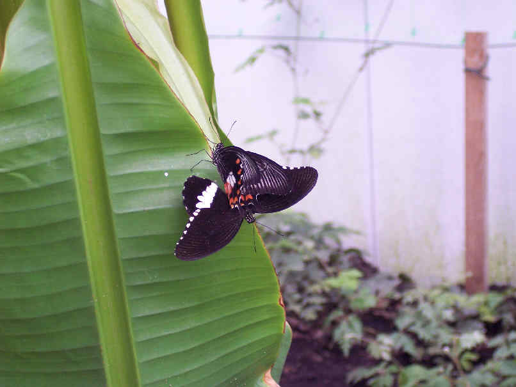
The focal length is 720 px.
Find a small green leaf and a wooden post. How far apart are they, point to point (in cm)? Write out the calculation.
Small green leaf: pixel (348, 333), depth ≈ 137.6 cm
Wooden post: pixel (476, 162), depth ≈ 144.4 cm
Difference in the image plane ≈ 42.2 cm
Depth difference = 144.4 − 137.6 = 6.8 cm
Distance = √(difference in the image plane² + depth difference²) = √(42.2² + 6.8²) = 42.7 cm
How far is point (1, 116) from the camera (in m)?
0.690
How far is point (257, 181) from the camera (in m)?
0.720
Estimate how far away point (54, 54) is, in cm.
68.9
